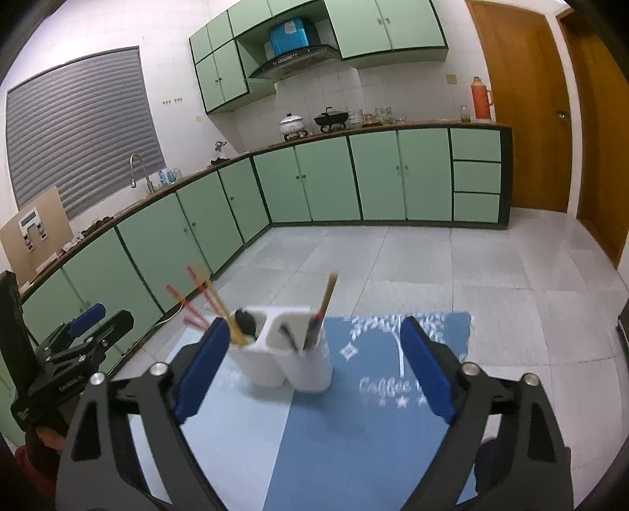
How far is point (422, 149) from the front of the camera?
55.11 inches

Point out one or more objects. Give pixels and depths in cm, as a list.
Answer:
- mat (354, 432): 26.2 cm
- holder (291, 366): 29.1 cm

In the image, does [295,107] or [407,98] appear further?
[295,107]

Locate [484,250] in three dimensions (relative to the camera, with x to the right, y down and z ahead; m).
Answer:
(1.094, -0.040, 1.290)

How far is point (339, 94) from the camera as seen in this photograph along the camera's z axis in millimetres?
1857

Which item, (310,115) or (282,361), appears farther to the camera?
(310,115)

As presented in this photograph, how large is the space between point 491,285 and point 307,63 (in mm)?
2205

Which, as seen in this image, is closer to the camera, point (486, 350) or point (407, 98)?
point (486, 350)

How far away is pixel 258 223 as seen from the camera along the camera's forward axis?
2203 mm

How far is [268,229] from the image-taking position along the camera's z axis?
236.7 centimetres

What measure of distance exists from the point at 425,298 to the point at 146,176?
2133 mm

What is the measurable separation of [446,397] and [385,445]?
0.27 m

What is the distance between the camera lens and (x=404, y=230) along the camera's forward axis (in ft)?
5.72

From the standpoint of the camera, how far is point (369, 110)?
1.84 metres

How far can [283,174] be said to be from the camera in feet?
6.58

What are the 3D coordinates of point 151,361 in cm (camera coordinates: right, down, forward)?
(-97.3, 62.2, 108.7)

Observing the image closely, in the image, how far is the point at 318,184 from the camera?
6.274ft

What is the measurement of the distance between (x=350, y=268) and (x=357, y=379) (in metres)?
1.17
